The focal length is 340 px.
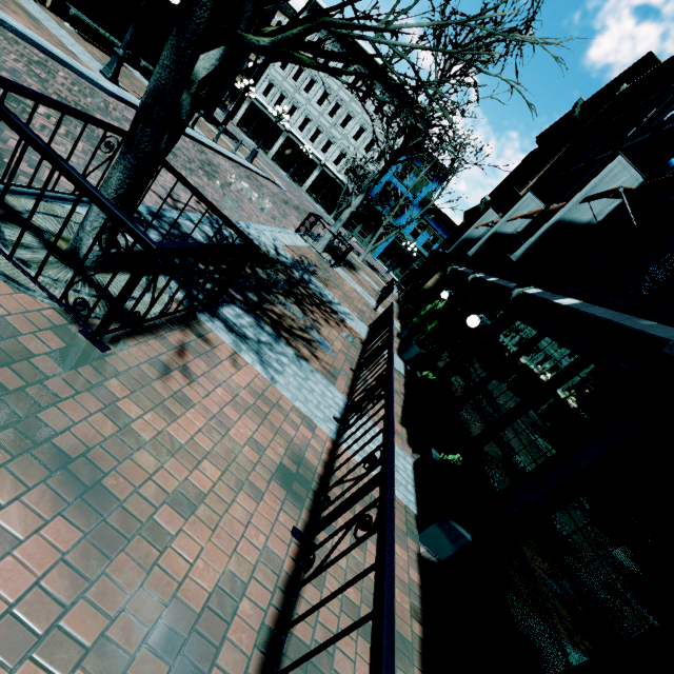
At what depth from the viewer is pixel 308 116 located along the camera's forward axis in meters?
34.6

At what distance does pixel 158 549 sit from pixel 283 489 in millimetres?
1226

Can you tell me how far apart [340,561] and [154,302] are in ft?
9.55

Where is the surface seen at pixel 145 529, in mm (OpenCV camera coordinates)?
(-1189, 1195, 2096)

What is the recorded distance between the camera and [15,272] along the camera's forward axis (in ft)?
9.04

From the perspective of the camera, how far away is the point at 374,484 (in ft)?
8.38

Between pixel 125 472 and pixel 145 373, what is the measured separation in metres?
0.98

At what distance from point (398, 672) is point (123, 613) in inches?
83.7

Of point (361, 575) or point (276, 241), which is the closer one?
point (361, 575)

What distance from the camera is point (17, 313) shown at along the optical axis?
255 cm

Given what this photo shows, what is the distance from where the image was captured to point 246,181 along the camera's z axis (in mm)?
15266

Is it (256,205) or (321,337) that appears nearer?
(321,337)

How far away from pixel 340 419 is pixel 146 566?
9.73 feet

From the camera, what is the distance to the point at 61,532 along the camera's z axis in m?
1.80

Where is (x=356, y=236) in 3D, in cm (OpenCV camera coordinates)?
(210, -1086, 3641)

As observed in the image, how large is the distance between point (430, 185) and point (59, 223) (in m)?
35.8

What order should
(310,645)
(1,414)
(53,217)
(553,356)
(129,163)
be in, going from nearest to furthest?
(1,414) < (310,645) < (129,163) < (53,217) < (553,356)

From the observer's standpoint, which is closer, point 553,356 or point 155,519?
point 155,519

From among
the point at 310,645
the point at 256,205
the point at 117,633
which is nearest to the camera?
the point at 117,633

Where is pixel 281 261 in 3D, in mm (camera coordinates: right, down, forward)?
(-1462, -1992, 8914)

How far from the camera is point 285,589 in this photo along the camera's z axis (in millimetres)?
2441

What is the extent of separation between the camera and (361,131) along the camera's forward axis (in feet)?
112

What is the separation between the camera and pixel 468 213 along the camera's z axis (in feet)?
84.7
